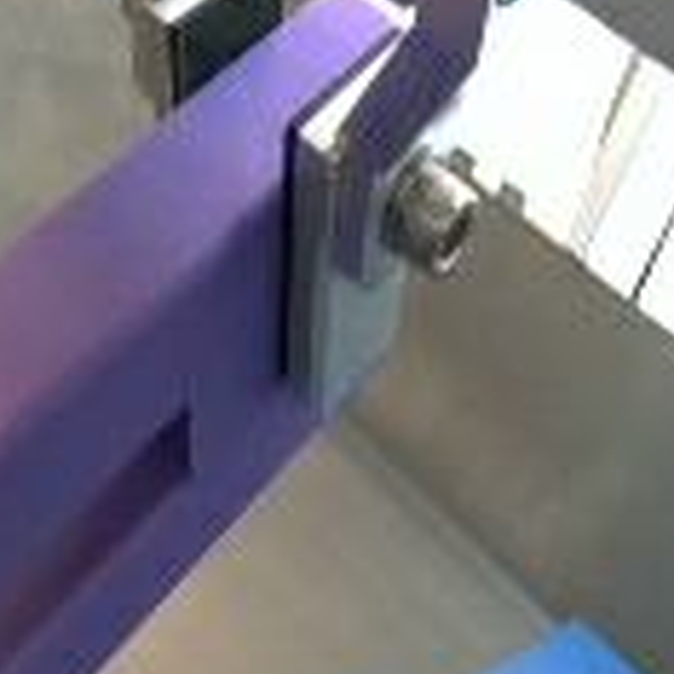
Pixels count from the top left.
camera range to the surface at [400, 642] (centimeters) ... 43.3
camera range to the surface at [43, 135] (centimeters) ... 46.5
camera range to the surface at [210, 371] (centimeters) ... 12.9
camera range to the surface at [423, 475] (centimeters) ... 59.9
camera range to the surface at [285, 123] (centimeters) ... 13.0
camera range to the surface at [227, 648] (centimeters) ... 34.8
